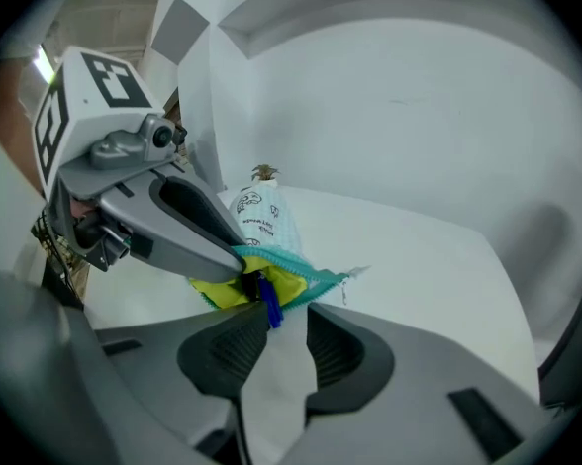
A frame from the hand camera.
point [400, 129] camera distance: 30.8 cm
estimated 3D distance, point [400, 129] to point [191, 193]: 50.4 cm
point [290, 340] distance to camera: 11.7 cm
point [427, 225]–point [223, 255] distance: 40.2 cm
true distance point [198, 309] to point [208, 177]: 66.1 cm
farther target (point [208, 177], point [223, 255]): point [208, 177]
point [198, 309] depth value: 14.0 cm
